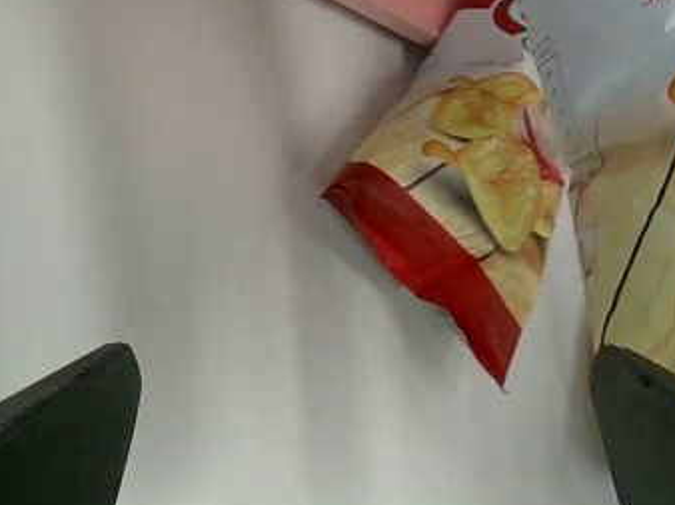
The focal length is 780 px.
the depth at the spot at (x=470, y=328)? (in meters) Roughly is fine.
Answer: 0.46
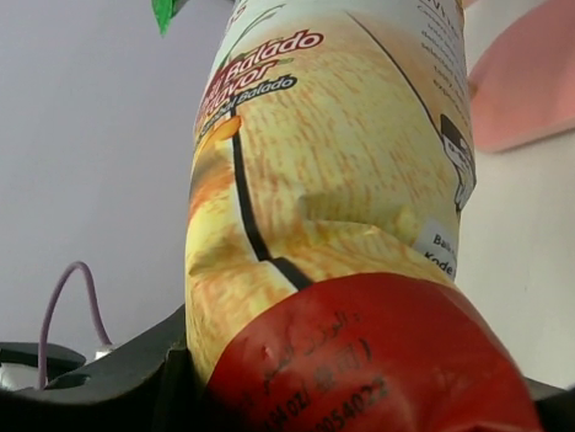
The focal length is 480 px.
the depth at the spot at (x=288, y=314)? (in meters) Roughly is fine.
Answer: 0.07
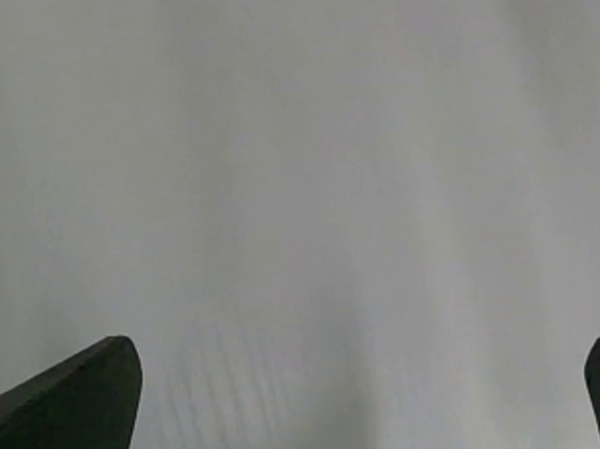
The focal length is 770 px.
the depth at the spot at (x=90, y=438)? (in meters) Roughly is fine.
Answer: 0.13
